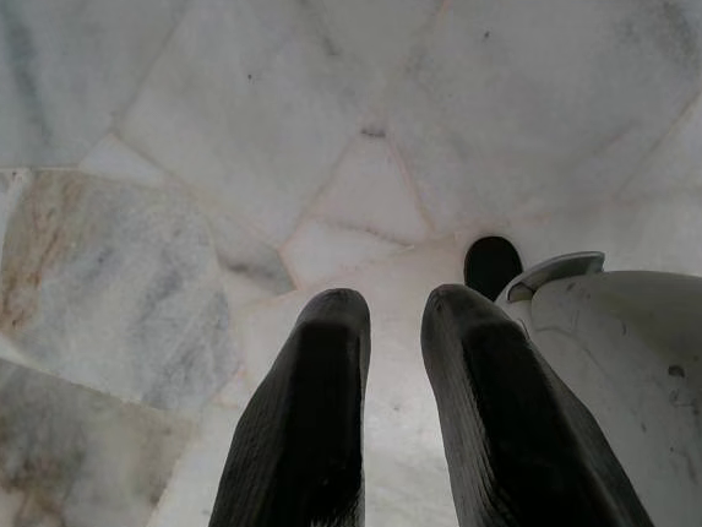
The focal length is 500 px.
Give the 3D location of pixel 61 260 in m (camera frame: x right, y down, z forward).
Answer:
(-0.449, -0.004, 0.776)

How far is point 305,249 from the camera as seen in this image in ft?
2.224

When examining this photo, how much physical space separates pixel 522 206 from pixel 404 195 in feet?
0.483

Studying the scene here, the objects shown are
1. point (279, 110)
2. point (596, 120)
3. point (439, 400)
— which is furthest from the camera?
point (279, 110)

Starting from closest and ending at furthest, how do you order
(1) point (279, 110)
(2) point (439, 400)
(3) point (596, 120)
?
(2) point (439, 400) → (3) point (596, 120) → (1) point (279, 110)

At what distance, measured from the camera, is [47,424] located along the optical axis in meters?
0.793

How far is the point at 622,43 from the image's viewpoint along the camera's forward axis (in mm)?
590

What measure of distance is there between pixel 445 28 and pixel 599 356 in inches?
22.89

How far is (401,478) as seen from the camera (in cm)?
66.5

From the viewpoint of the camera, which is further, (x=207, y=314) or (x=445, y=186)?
(x=207, y=314)

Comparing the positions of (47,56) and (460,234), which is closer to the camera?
(460,234)

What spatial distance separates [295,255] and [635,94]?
46.5cm

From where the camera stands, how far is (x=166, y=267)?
0.730 m

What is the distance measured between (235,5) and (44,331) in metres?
0.575

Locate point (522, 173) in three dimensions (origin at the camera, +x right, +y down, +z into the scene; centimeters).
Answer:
(21.2, -11.1, 61.4)

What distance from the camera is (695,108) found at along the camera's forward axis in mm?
575

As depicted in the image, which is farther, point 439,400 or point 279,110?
point 279,110

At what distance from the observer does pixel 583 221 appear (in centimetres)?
60.1

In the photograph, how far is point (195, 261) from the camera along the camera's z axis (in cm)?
71.7

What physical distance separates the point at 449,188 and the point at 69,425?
2.246 feet

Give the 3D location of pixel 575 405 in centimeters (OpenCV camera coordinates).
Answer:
(3.1, 1.9, 6.7)

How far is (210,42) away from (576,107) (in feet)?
1.631

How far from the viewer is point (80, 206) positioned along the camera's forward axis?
30.09 inches
